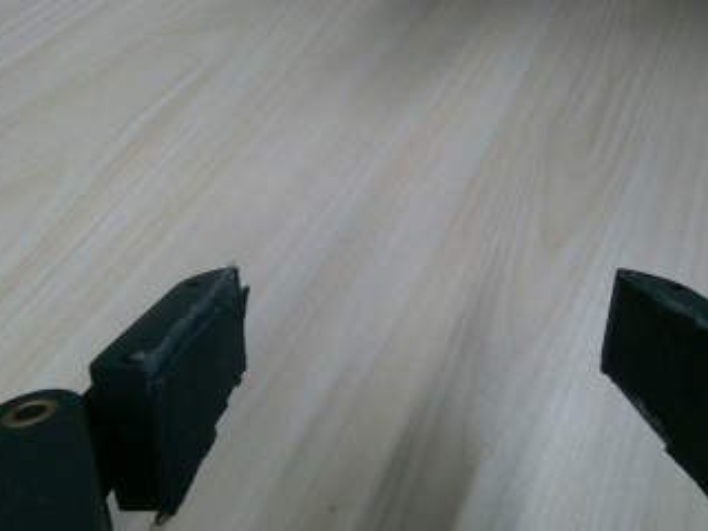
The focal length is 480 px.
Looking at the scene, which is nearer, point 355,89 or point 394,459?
point 394,459

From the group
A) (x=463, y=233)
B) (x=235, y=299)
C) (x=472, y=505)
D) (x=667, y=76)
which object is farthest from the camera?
(x=667, y=76)

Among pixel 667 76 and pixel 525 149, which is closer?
pixel 525 149

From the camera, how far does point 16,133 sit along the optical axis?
18.0 centimetres

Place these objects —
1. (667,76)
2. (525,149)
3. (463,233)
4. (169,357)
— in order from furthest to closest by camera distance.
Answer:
1. (667,76)
2. (525,149)
3. (463,233)
4. (169,357)

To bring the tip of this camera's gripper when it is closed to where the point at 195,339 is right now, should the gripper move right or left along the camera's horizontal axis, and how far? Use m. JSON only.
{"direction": "left", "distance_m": 0.041}

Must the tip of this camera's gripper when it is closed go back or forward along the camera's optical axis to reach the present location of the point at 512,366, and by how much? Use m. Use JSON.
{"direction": "forward", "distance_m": 0.032}

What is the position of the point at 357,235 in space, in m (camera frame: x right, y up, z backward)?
(0.001, 0.010, -0.164)

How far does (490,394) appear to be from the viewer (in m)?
0.139

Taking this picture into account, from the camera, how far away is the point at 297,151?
182 millimetres

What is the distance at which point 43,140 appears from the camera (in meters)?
0.179

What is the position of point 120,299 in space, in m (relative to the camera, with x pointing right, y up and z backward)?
(-0.070, -0.010, -0.149)

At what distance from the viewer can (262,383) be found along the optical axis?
13.8cm

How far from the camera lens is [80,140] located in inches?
7.06

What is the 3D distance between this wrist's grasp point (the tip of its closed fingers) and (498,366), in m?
0.048

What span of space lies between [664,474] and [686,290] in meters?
0.078

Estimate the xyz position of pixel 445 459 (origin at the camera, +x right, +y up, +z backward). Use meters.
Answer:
(0.025, -0.053, -0.129)

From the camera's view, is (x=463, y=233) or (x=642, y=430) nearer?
(x=642, y=430)

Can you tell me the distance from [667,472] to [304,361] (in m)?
0.108

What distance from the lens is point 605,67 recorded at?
0.218m

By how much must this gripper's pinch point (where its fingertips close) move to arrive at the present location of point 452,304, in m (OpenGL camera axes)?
(0.015, -0.006, -0.041)

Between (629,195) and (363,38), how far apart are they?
0.438ft

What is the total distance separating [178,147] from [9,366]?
8.9 centimetres

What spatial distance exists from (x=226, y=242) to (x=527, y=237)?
0.341 feet

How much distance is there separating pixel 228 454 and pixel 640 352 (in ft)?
0.334

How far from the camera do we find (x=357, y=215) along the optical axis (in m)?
0.168

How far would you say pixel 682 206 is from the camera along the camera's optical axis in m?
0.178
